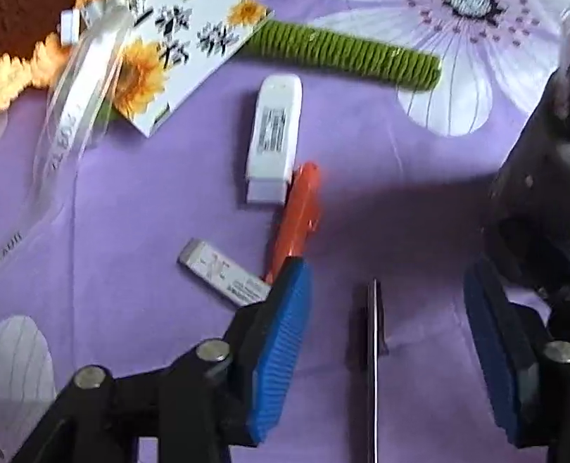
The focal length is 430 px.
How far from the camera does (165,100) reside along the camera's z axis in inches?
9.13

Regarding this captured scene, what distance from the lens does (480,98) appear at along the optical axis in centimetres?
23.4

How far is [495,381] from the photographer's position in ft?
0.260

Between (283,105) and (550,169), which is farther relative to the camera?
(283,105)

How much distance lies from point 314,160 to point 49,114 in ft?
0.509

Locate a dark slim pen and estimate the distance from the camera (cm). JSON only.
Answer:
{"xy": [372, 404], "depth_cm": 17.9}

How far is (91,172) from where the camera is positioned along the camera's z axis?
0.823 ft

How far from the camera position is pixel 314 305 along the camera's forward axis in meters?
0.204

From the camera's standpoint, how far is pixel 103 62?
0.219 m

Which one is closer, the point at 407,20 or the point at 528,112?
the point at 528,112

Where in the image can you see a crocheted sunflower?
(31, 3)

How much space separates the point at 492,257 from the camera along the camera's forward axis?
0.637ft

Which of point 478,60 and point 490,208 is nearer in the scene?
point 490,208

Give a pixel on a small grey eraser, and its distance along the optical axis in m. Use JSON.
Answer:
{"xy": [217, 272], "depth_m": 0.208}

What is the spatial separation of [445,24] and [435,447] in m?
0.266

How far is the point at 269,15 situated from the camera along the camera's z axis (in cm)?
24.1

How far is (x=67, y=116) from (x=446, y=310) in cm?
22.2

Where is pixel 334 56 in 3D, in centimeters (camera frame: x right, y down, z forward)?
(2.7, -10.2, 23.9)

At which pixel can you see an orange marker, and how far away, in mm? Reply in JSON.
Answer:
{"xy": [296, 218], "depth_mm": 212}

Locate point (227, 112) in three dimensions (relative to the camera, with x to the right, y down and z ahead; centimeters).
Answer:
(-3.6, -7.0, 25.3)

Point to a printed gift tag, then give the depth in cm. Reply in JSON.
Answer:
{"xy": [186, 46], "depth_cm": 24.2}

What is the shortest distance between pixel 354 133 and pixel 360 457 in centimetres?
17.0
